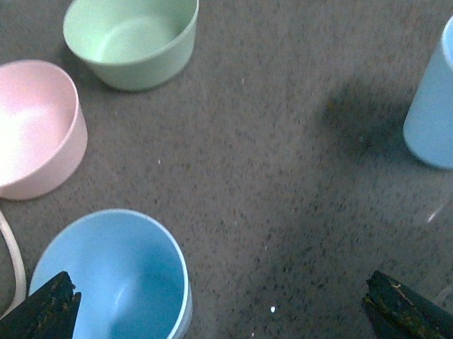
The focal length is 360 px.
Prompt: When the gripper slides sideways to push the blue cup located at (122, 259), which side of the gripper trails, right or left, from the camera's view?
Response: right

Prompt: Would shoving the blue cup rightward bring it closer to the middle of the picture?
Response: yes

